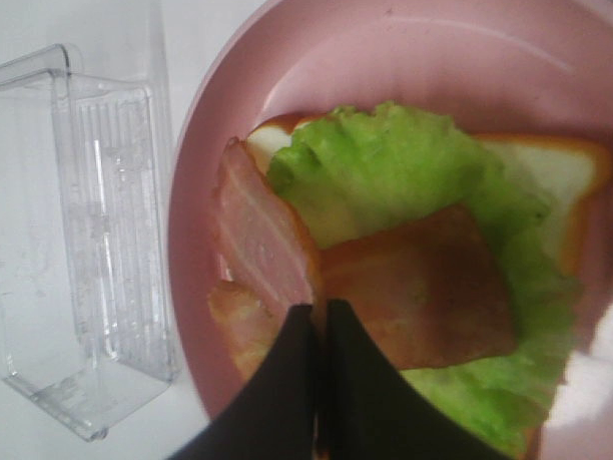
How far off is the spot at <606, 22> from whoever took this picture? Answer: Approximately 10.8 cm.
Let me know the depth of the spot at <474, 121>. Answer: Approximately 15.1 cm.
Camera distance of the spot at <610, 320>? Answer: Approximately 13.7 cm.
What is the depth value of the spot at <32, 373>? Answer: Approximately 35.3 cm.
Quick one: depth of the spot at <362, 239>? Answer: Approximately 15.5 cm.
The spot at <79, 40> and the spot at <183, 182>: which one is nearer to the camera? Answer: The spot at <183, 182>.
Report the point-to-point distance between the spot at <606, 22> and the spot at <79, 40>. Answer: Approximately 29.7 cm.
